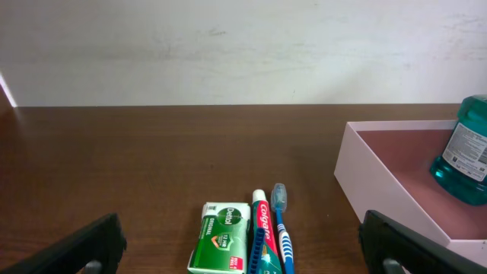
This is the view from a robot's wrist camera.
the blue mouthwash bottle seen at 459,167 left-right relation to gripper: right
the blue mouthwash bottle seen at 459,167 observed depth: 12.9 inches
